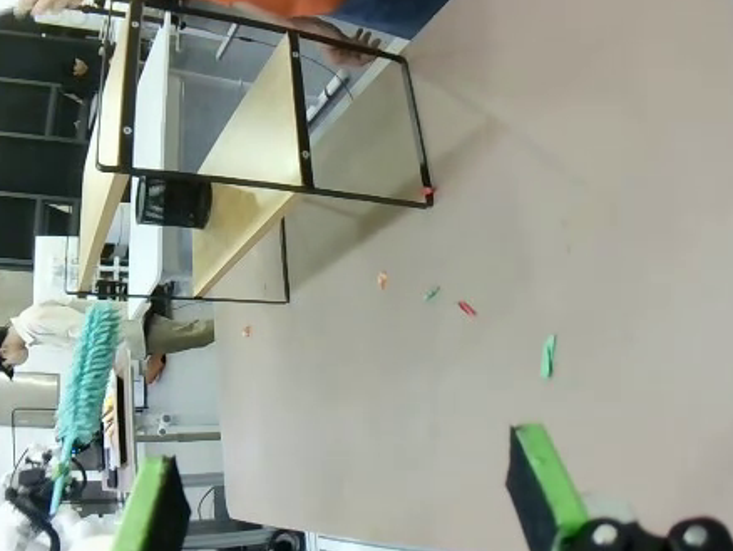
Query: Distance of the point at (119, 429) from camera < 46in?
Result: No.
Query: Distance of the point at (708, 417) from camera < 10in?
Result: No.
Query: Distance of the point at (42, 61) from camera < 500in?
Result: Yes.
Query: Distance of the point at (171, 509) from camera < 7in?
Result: Yes.
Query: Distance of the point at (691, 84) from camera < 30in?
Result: Yes.
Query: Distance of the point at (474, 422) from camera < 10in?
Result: No.
